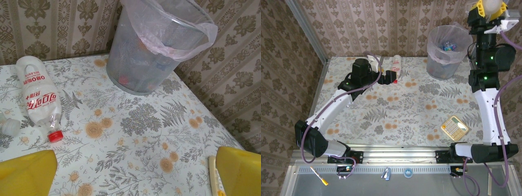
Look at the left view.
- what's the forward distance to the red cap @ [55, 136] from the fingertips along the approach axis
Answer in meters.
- roughly 0.205 m
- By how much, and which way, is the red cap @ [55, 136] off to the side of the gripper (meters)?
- left 0.170 m
